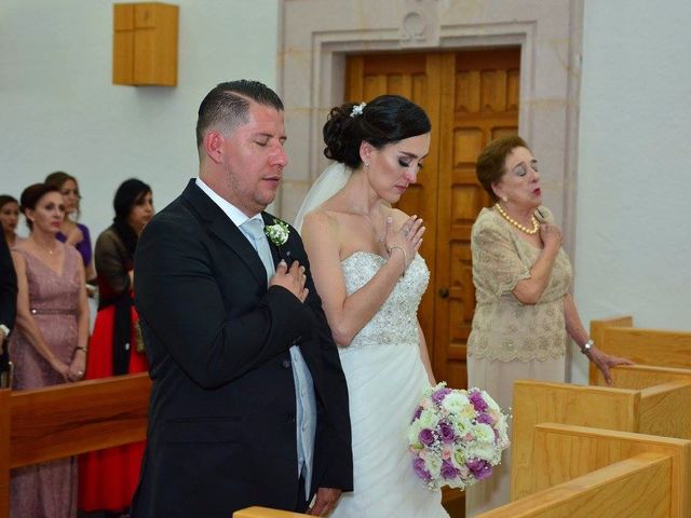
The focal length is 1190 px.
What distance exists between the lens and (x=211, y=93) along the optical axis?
9.58 ft

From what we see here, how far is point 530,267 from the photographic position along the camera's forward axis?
16.3 feet

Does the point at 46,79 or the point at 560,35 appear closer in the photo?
the point at 560,35

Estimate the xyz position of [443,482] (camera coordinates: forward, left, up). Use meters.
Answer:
(3.45, -0.28, -0.65)

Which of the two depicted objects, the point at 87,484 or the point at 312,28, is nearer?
the point at 87,484

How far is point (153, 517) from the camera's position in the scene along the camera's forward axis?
2.78 metres

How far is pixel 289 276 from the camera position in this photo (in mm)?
2803

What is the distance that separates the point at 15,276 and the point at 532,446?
2906 mm

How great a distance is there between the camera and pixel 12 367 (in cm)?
550

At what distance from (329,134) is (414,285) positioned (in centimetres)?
57

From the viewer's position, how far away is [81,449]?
4820 millimetres

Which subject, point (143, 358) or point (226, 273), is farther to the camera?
point (143, 358)

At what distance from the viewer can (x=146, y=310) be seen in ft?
8.93

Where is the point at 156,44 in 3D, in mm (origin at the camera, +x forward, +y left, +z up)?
(7879, 1258, 1423)

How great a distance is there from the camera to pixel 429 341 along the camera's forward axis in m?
7.36

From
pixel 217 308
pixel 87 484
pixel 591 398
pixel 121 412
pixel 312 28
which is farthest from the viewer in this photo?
pixel 312 28

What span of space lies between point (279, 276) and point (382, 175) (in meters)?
0.98

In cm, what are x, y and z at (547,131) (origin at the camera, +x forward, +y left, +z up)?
(666, -114, 72)

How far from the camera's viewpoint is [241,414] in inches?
109

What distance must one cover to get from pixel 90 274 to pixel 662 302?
3.70 metres

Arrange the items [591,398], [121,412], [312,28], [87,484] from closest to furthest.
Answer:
[591,398] → [121,412] → [87,484] → [312,28]

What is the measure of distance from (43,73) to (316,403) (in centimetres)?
628

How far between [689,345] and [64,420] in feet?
9.66
